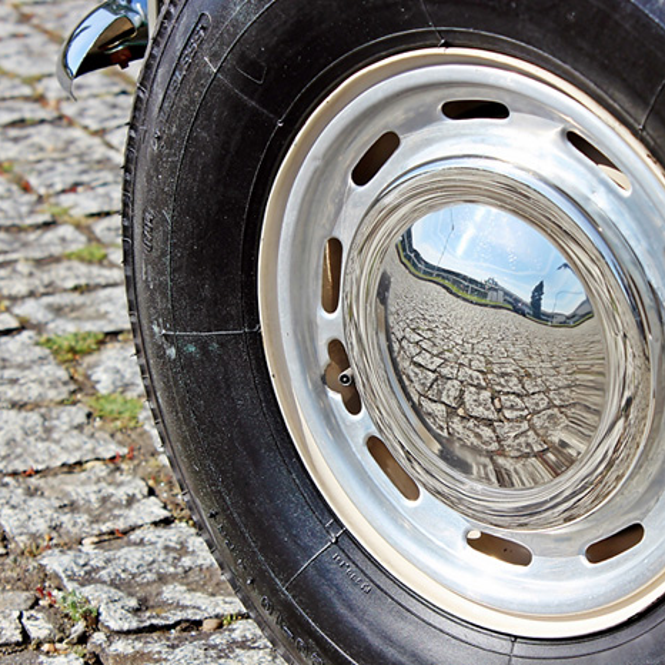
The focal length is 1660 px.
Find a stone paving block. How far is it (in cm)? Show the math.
Location: (147, 578)
Opposite edges: (40, 562), (231, 591)
Apparent size = √((231 - 40)² + (591 - 562)²) = 193 px
Physical size ≈ 16.3 cm
Depth = focal length · physical size / apparent size = 1660 · 16.3 / 193 = 140.2 cm
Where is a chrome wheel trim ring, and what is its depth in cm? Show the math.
Location: (575, 233)
Opposite edges: (391, 57), (614, 622)
Apparent size = √((614 - 391)² + (622 - 57)²) = 607 px
Physical size ≈ 39.0 cm
Depth = focal length · physical size / apparent size = 1660 · 39.0 / 607 = 106.7 cm
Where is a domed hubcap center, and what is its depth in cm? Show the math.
Location: (493, 347)
Opposite edges: (441, 210), (544, 481)
Apparent size = √((544 - 441)² + (481 - 210)²) = 290 px
Physical size ≈ 18.6 cm
Depth = focal length · physical size / apparent size = 1660 · 18.6 / 290 = 106.5 cm
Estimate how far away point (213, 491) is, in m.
1.211
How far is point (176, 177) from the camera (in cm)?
113.7
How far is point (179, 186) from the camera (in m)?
1.138
